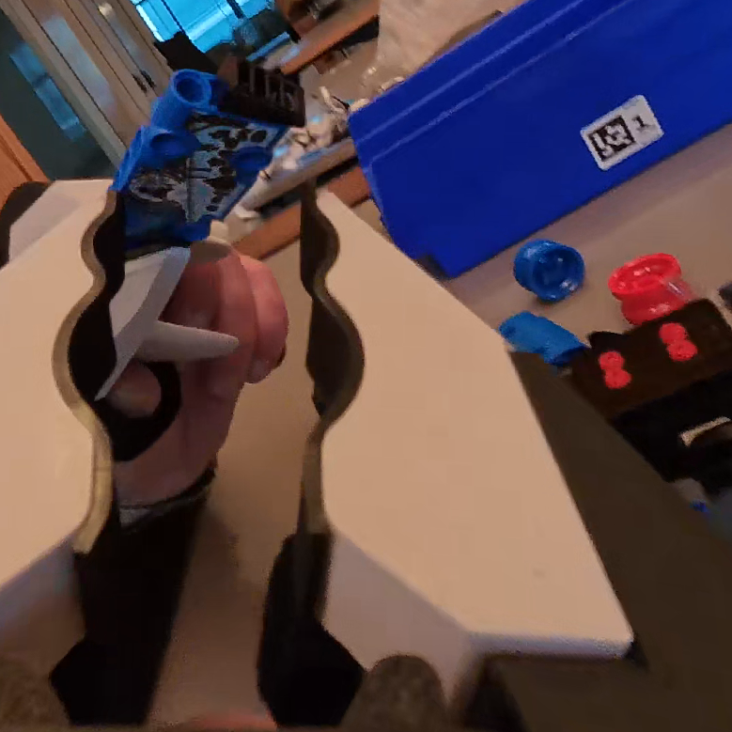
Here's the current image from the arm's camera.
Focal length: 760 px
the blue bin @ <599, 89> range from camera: 19 in.
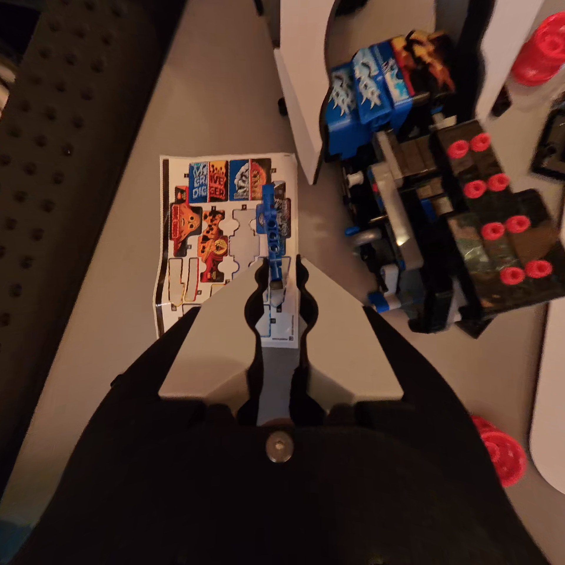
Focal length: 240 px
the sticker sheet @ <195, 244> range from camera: 7 in.
